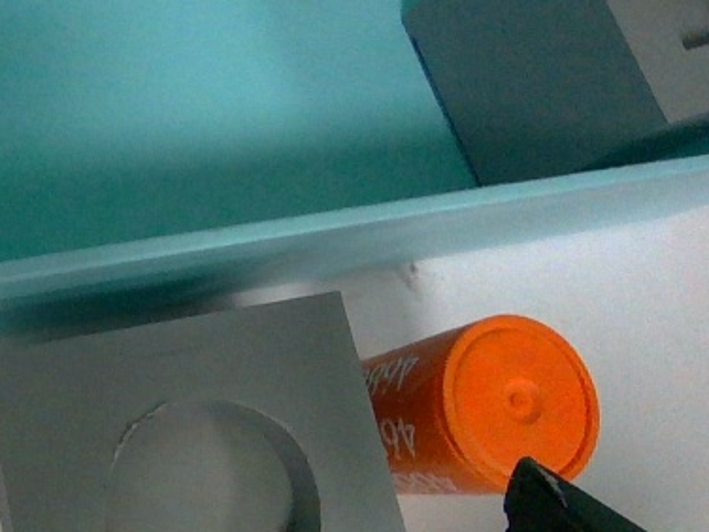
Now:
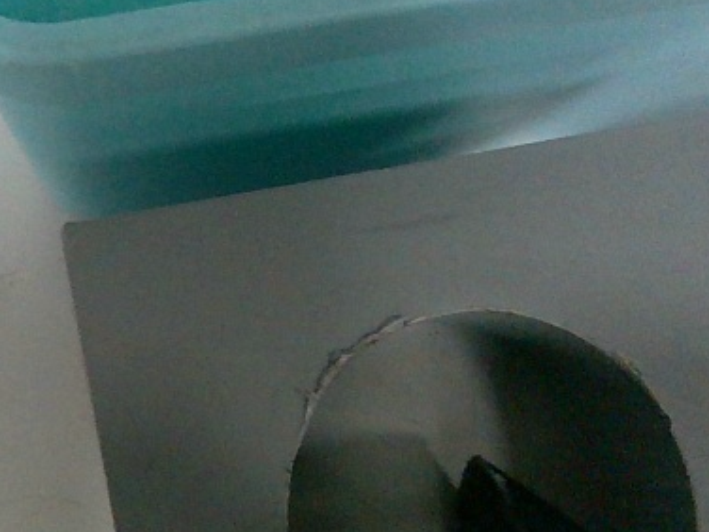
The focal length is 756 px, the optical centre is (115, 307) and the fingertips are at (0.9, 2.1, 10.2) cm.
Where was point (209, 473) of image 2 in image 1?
[61, 490]
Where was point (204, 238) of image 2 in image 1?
[61, 363]
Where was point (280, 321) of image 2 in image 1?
[100, 406]
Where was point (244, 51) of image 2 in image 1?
[85, 272]
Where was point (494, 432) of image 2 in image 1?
[224, 460]
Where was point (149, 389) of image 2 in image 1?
[28, 445]
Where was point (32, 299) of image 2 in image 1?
out of view
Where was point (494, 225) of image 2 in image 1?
[215, 353]
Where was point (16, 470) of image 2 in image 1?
out of view
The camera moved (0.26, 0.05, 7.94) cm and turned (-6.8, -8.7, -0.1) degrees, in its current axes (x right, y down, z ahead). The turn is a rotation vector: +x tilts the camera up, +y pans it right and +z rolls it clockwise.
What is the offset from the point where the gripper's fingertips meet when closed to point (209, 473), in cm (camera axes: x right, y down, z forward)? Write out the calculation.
Same point in image 1: (61, 490)
Lens distortion: small
Corrected for the turn = (61, 490) rotated by (6.8, 8.7, 0.1) degrees = (176, 397)
Parallax in y = 397 - 473 = -76 px
Pixels from centre = 397 - 307 = 90 px
Depth = (focal length * move down - pixels from centre * move ahead) / parallax = (756 * 0.05 - 90 * 7.94) / (-76) = (37.8 - 714.6) / (-76) = -676.8 / (-76) = 8.9 cm
Right of the camera = (x - centre x) * depth / focal length = (209 - 115) * 8.9 / 756 = 1.1 cm
Down from the camera = (y - centre y) * depth / focal length = (473 - 307) * 8.9 / 756 = 2.0 cm
Offset = (right, down, depth) - fingertips = (1.1, 2.0, 8.9) - (0.9, 2.1, 10.2) = (0.2, -0.1, -1.3) cm
Would closing now pinch that exact spot? yes
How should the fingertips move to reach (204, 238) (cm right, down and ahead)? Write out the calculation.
Same point in image 1: (61, 363)
Lens distortion: small
Corrected for the turn = (61, 363) rotated by (6.8, 8.7, 0.1) degrees = (176, 273)
Parallax in y = 273 - 238 = 35 px
Pixels from centre = 273 - 307 = -34 px
Depth = (focal length * move down - pixels from centre * move ahead) / parallax = (756 * 0.05 - (-34) * 7.94) / 35 = (37.8 - (-269.96)) / 35 = 307.76 / 35 = 8.8 cm
Right of the camera = (x - centre x) * depth / focal length = (204 - 115) * 8.8 / 756 = 1.0 cm
Down from the camera = (y - centre y) * depth / focal length = (238 - 307) * 8.8 / 756 = -0.8 cm
Offset = (right, down, depth) - fingertips = (1.0, -0.8, 8.8) - (0.9, 2.1, 10.2) = (0.1, -2.9, -1.4) cm
Would closing now pinch that exact spot? no
